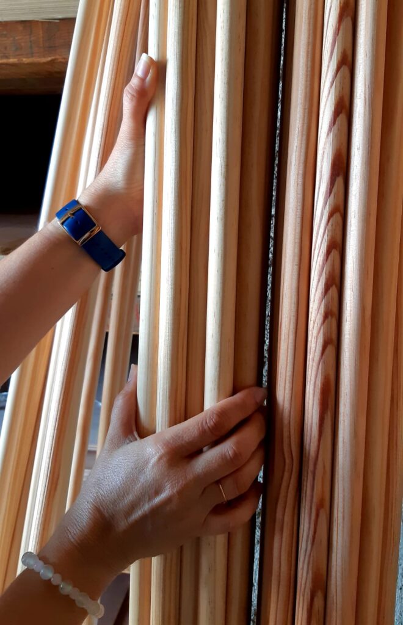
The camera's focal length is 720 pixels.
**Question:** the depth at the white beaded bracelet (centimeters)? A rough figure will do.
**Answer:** About 45 centimetres

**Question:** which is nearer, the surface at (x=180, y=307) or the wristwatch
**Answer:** The surface at (x=180, y=307)

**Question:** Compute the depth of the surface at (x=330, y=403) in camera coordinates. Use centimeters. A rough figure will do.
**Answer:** About 41 centimetres

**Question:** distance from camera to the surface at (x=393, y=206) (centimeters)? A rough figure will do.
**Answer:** About 40 centimetres

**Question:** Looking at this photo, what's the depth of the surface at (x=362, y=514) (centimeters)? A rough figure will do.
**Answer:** About 42 centimetres

